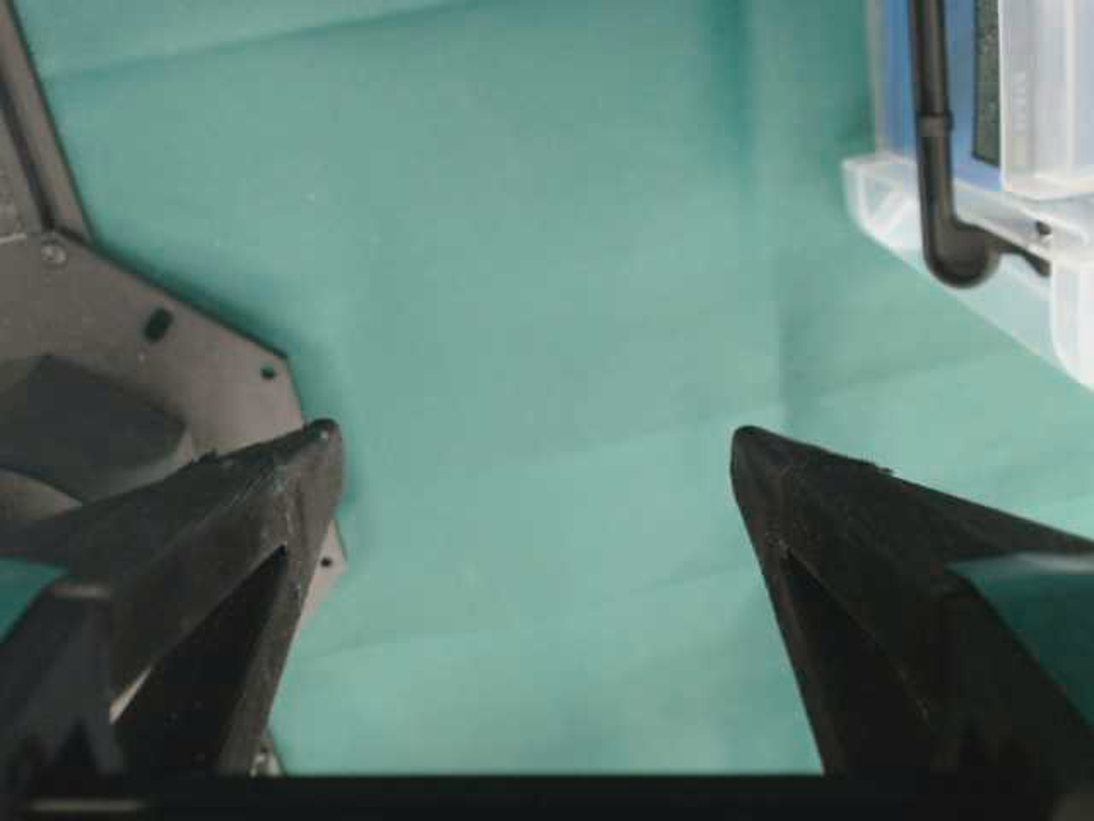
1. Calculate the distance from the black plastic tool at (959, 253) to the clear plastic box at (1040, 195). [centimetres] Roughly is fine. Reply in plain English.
Straight-line distance, the black plastic tool at (959, 253) to the clear plastic box at (1040, 195): 7 cm.
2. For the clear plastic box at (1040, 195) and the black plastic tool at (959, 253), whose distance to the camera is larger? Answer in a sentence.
In terms of distance to the camera, between the clear plastic box at (1040, 195) and the black plastic tool at (959, 253) the larger belongs to the black plastic tool.
